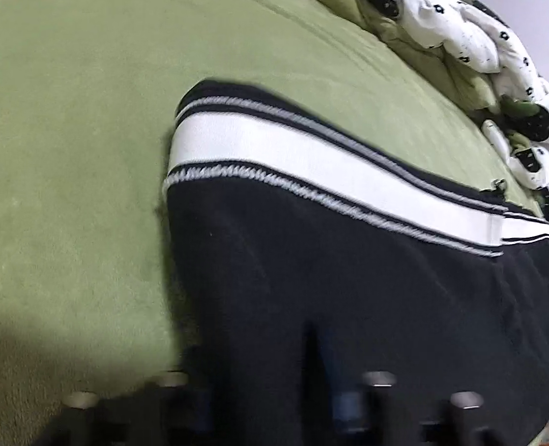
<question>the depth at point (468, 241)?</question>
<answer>20.3 cm</answer>
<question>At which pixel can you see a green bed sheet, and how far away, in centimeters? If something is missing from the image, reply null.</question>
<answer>(32, 150), 11.1 cm</answer>
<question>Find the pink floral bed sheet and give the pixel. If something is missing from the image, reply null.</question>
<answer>null</answer>
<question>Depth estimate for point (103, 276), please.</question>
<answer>10.2 cm</answer>
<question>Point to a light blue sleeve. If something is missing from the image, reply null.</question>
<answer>null</answer>
